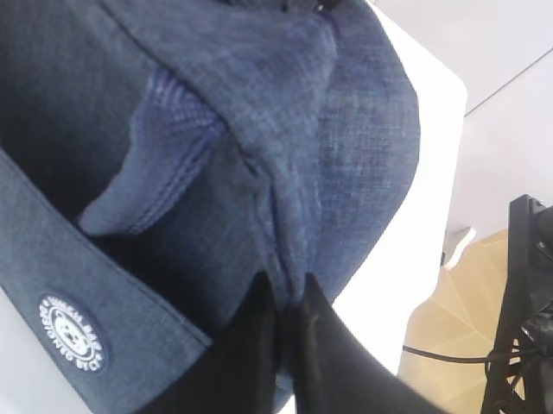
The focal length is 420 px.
the spot at (547, 303) depth estimate (inches)	19
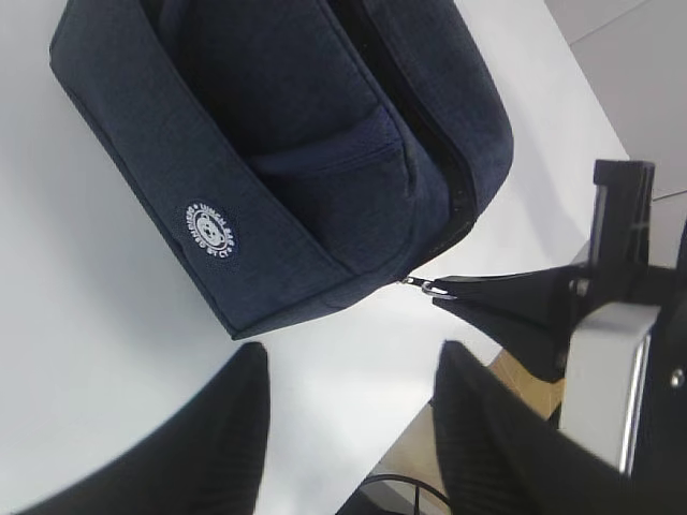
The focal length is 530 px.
the spot at (309, 354) depth estimate (inches)	16
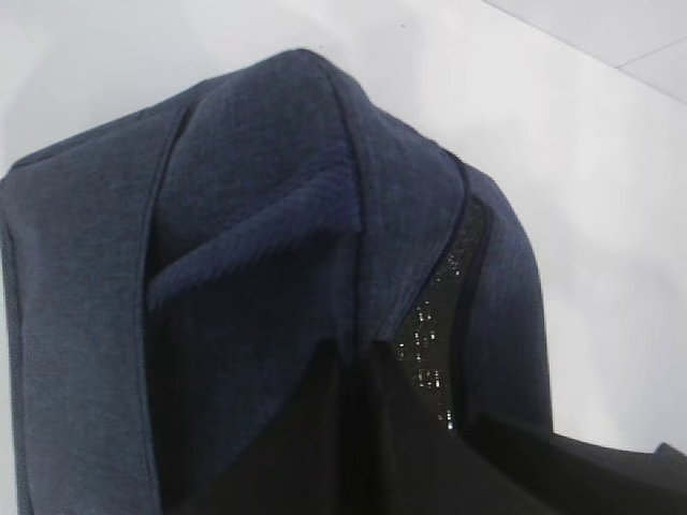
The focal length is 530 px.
the spot at (5, 383) depth estimate (inches)	10
